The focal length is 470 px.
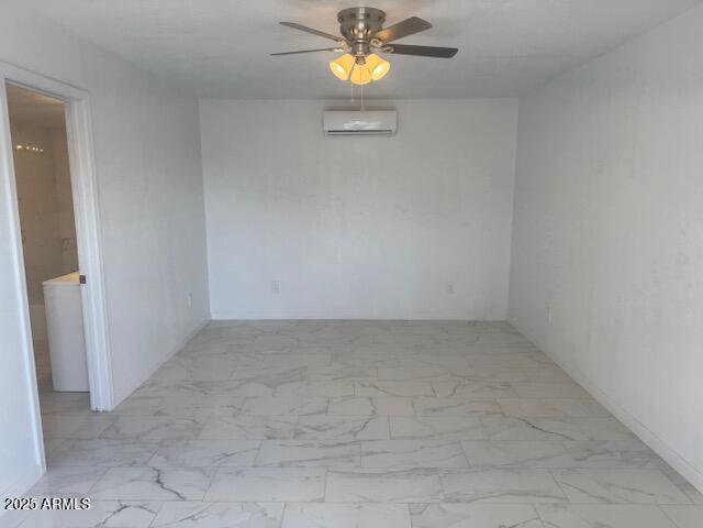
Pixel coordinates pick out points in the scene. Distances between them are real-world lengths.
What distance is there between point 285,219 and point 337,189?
66cm

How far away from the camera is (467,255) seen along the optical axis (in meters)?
5.09

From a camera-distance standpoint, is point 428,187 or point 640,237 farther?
point 428,187

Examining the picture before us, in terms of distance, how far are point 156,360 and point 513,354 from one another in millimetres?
3051

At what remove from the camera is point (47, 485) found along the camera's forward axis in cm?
229

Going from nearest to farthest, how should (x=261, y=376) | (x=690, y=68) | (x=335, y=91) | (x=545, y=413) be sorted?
(x=690, y=68) → (x=545, y=413) → (x=261, y=376) → (x=335, y=91)

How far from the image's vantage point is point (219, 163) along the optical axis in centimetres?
499

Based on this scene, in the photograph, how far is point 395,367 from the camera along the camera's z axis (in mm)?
3840

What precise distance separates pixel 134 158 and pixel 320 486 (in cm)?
262

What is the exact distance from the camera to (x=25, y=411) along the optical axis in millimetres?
2254

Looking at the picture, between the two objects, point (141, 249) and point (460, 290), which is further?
point (460, 290)

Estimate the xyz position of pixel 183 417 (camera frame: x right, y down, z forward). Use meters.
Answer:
(-1.08, 0.99, 3.00)

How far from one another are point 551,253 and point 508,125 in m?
1.63

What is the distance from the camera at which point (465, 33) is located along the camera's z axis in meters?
2.72

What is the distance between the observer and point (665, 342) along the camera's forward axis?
8.21 ft

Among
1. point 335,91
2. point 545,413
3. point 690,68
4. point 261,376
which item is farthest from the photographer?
point 335,91

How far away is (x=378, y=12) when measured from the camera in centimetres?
230

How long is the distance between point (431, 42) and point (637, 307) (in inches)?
80.1

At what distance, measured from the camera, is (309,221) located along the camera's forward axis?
507 cm

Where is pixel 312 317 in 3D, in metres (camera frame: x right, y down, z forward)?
(-0.44, 0.60, 5.25)

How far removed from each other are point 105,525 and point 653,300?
2961 mm

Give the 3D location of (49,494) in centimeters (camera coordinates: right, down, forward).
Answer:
(-145, 110, 223)

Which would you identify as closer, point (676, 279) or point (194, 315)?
point (676, 279)
